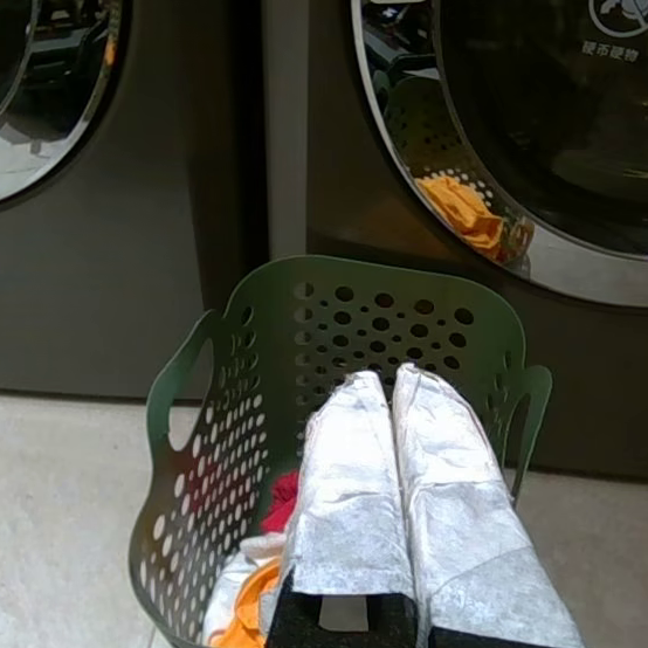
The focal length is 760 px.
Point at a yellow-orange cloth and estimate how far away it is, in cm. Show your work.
Pixel: (456, 200)
Endpoints: (432, 177), (499, 246)
Span in the image = sqrt((499 - 432)^2 + (246 - 177)^2) = 96 px
Actual span: about 8.9 cm
Depth = focal length * actual span / span in the image = 760 * 8.9 / 96 = 70.5 cm
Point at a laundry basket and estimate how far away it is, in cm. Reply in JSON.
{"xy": [326, 317], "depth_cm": 77.5}
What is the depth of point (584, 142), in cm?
61.2
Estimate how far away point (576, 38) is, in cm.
54.9
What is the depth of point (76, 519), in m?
0.89
